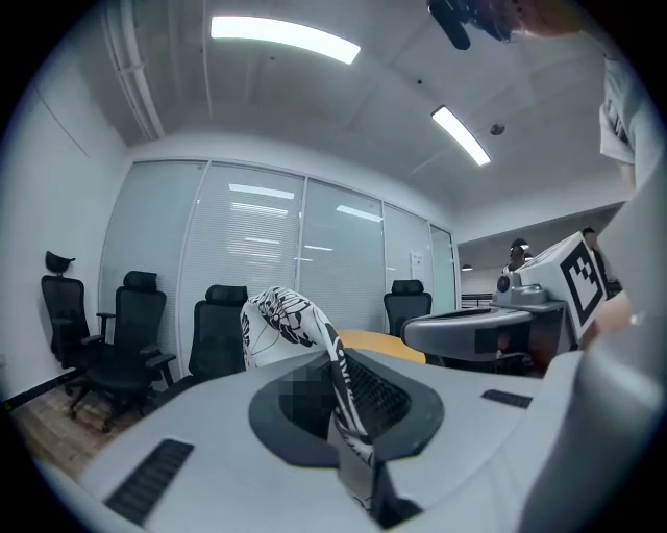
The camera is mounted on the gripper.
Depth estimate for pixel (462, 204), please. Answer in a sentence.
Pixel (462, 204) lies at roughly 2.64 metres from the camera.

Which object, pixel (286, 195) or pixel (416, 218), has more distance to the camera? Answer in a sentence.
Between pixel (286, 195) and pixel (416, 218), the more distant from the lens is pixel (416, 218).

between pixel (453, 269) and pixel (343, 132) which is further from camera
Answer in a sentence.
Of pixel (453, 269) and pixel (343, 132), the one farther from the camera is pixel (453, 269).

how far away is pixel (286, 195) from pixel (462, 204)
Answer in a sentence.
A straight line from pixel (462, 204) to pixel (286, 195) would be 3.43 metres long.

